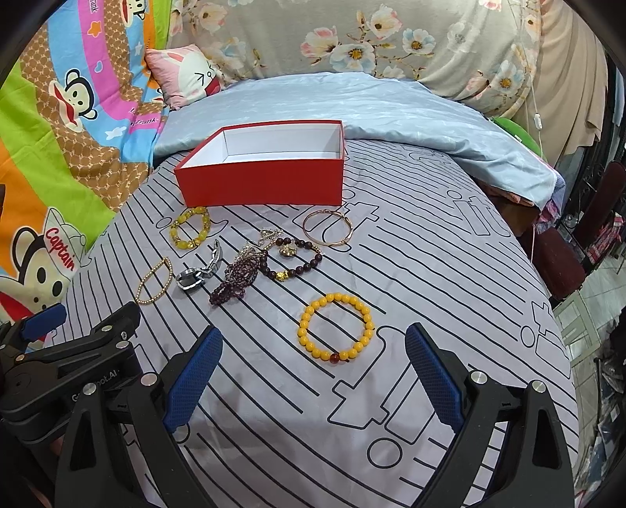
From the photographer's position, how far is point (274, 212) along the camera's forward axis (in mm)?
298

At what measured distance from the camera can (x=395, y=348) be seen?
18.4cm

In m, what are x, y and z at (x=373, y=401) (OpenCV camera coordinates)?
(0.044, 0.103, 0.155)

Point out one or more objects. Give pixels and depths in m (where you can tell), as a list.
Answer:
- thin gold bangle (328,233)
- orange bead bracelet (335,328)
- dark chair (567,258)
- pale blue quilt (352,106): 0.568 m
- empty red box (266,184): 0.285 m

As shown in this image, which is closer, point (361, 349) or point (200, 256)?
point (361, 349)

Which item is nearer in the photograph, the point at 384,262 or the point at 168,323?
the point at 168,323

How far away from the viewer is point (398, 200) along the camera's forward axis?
313 mm

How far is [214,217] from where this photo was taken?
0.30 meters

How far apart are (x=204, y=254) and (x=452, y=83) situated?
1319 mm

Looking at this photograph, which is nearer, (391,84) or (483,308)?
(483,308)

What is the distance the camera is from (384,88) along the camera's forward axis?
80.6 cm

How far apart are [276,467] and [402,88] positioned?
1273 millimetres

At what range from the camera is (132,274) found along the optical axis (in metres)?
0.24

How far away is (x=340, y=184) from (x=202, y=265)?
0.19 m

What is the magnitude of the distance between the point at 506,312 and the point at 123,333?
0.32 metres

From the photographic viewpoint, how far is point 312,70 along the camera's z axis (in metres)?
0.92

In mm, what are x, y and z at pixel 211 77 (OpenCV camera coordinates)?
(-481, -866, 810)

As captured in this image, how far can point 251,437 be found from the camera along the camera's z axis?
0.14 meters
